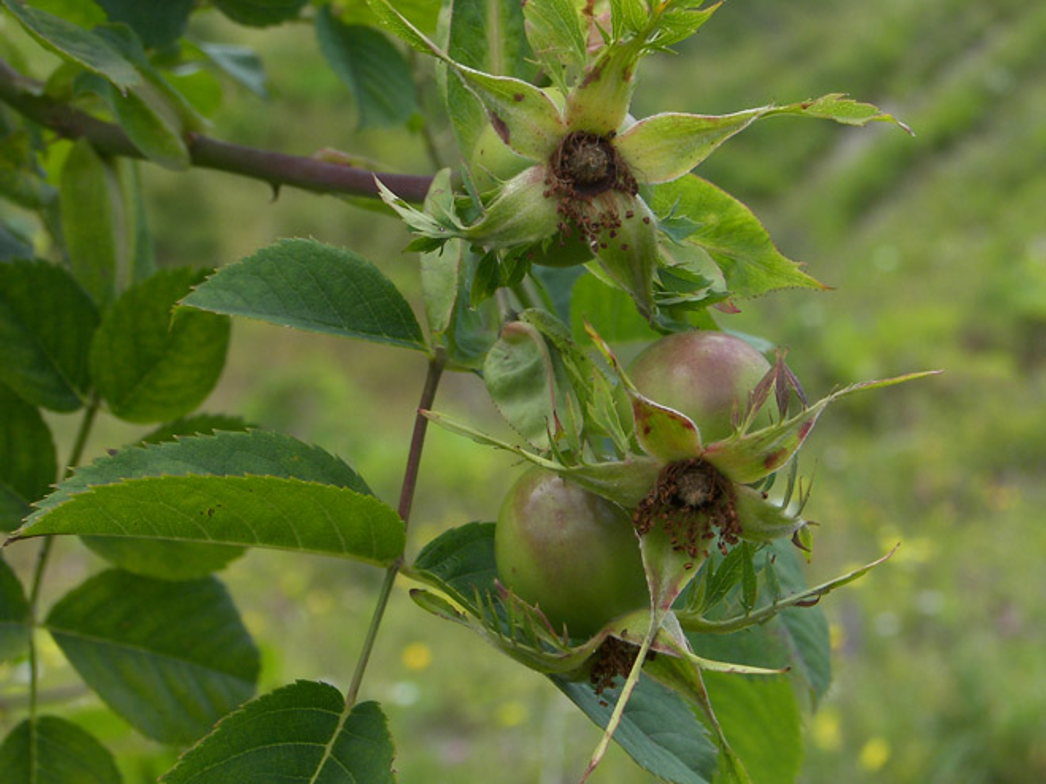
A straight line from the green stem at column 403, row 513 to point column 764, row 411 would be 4.5 cm long.
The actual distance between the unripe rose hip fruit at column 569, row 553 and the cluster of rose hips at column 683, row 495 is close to 1.2 cm.
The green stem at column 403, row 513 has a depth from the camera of 21.0 cm.
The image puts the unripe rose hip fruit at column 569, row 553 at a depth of 18.5 cm.
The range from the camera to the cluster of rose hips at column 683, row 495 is 18.5 cm.
